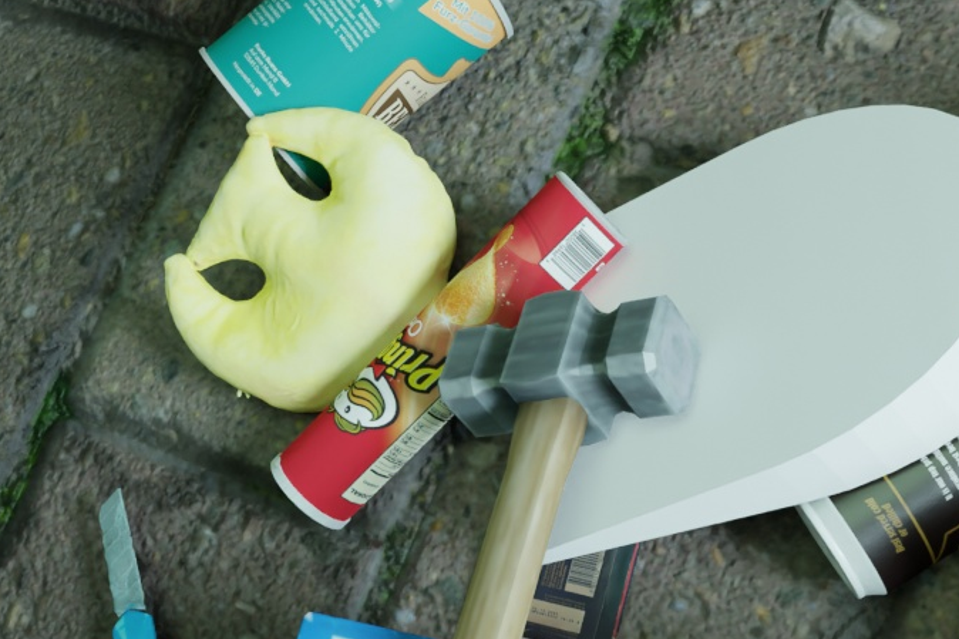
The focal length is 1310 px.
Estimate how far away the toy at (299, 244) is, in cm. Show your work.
Opposite edges: (392, 129), (236, 389)
Real size across the view ≈ 16.5 cm
Size in pixels = √((392 − 236)² + (389 − 129)²) = 303 px
Distance from the camera = focal length × real size / size in pixels = 1310 × 16.5 / 303 = 71.3 cm
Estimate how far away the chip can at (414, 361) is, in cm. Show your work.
Opposite edges: (594, 204), (294, 506)
Real size across the view ≈ 22.1 cm
Size in pixels = √((594 − 294)² + (506 − 204)²) = 426 px
Distance from the camera = focal length × real size / size in pixels = 1310 × 22.1 / 426 = 68.0 cm
